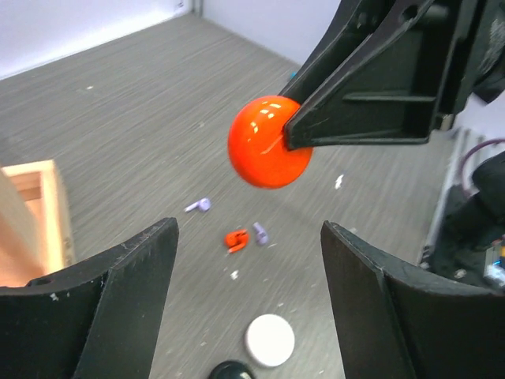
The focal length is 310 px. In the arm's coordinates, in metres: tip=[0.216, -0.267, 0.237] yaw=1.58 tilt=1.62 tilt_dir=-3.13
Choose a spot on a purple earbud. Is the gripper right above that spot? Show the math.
Purple earbud: pixel (202, 204)
Spot straight below the gripper: (217, 351)
Error right in the picture ≈ -0.034 m
Error up in the picture ≈ 0.173 m
Picture right, in the arm's axes = (cos(yaw), sin(yaw)) = (cos(1.58), sin(1.58)) = (-0.009, 1.000)
Picture up, in the arm's axes = (-sin(yaw), cos(yaw)) = (-1.000, -0.009)
Move = error right × picture right + error up × picture up = -0.034 × (-0.009, 1.000) + 0.173 × (-1.000, -0.009) = (-0.173, -0.036) m
Target = tip + move = (0.216, -0.267) + (-0.173, -0.036) = (0.043, -0.303) m
Length of the move = √((-0.173)² + (-0.036)²) = 0.177 m
Lined up (within 0.02 m)? 0.177 ≥ 0.02, so no
